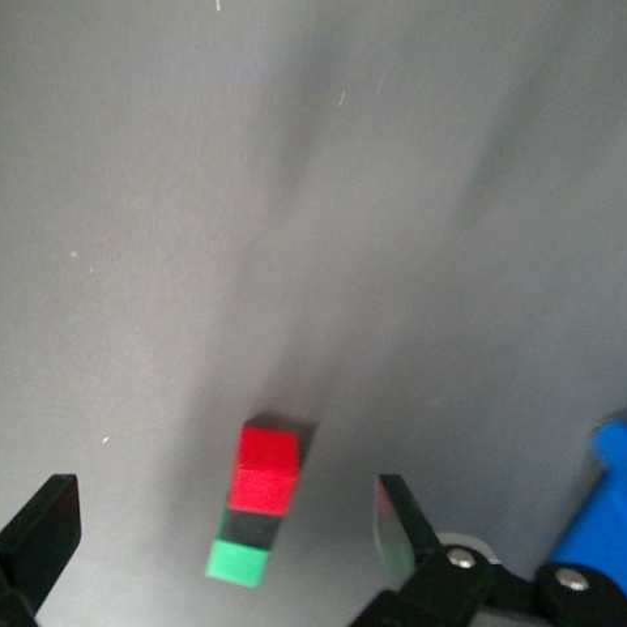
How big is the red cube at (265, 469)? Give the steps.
True size: about 4.8 cm
Endpoints: (259, 512), (272, 430)
Size in the image = sqrt((272 - 259)^2 + (512 - 430)^2) = 83 px
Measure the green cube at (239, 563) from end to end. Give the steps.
True size: about 3.4 cm
Endpoints: (211, 556), (262, 570)
Size in the image = sqrt((262 - 211)^2 + (570 - 556)^2) = 53 px
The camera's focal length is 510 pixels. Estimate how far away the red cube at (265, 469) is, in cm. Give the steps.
Distance from the camera = focal length * true size / size in the image = 510 * 4.8 / 83 = 29.5 cm
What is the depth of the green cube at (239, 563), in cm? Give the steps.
Distance from the camera = focal length * true size / size in the image = 510 * 3.4 / 53 = 32.7 cm
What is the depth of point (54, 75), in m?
0.24
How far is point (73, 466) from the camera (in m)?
0.35
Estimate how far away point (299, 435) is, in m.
0.32
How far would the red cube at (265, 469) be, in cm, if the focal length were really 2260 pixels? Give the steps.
Distance from the camera = focal length * true size / size in the image = 2260 * 4.8 / 83 = 130.7 cm
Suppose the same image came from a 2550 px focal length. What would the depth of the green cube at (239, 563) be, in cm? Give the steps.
Distance from the camera = focal length * true size / size in the image = 2550 * 3.4 / 53 = 163.6 cm
